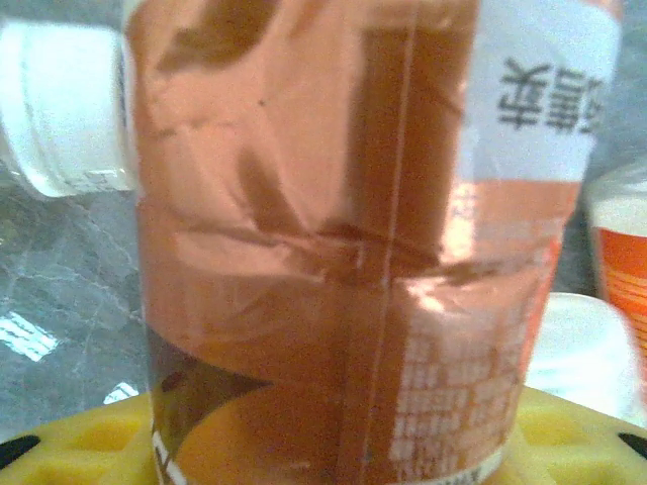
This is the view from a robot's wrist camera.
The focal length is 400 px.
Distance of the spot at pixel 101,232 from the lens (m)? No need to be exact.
0.11 m
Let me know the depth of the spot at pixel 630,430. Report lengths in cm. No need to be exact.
6 cm
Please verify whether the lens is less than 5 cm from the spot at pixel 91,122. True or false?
False
